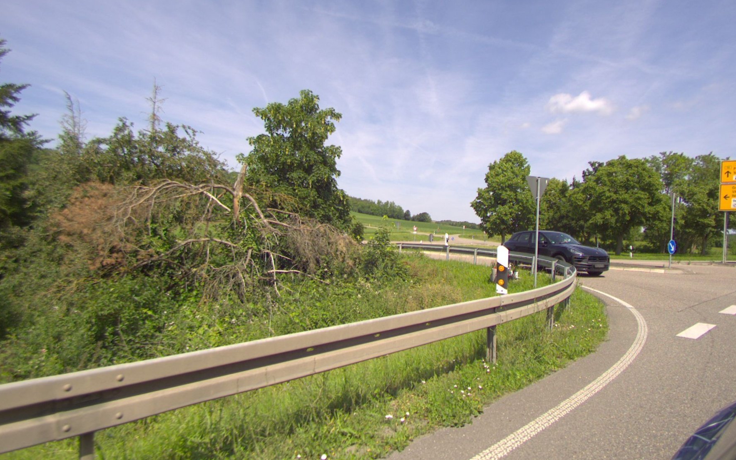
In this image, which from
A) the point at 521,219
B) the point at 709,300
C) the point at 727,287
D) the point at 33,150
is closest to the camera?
the point at 709,300

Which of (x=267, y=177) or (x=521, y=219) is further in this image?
(x=521, y=219)

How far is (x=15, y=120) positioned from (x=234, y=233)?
10.4m

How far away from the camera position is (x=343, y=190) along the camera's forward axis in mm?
17347

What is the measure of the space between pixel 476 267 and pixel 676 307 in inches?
321

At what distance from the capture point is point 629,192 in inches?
1633

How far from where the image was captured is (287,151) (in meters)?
16.5

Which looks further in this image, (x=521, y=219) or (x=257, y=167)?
(x=521, y=219)

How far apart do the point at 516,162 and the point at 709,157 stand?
30288 mm

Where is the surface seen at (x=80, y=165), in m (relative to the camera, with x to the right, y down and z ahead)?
(-8.63, -1.88, 12.52)

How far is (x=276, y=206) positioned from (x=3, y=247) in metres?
9.64

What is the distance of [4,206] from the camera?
14.8 meters

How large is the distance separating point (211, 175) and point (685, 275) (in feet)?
57.7

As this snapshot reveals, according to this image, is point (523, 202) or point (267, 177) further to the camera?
point (523, 202)

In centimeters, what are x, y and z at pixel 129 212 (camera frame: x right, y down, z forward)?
(-561, -41, 980)

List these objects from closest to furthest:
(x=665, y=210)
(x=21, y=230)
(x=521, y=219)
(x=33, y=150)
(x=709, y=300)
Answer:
1. (x=709, y=300)
2. (x=21, y=230)
3. (x=33, y=150)
4. (x=665, y=210)
5. (x=521, y=219)

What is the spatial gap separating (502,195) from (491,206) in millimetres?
2314

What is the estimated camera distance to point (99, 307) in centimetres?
804

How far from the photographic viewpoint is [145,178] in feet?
45.4

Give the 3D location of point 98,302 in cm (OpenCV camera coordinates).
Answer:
(-532, 138, 820)

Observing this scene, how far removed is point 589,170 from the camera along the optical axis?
2165 inches

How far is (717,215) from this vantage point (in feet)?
155

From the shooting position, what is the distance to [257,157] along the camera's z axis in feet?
57.3
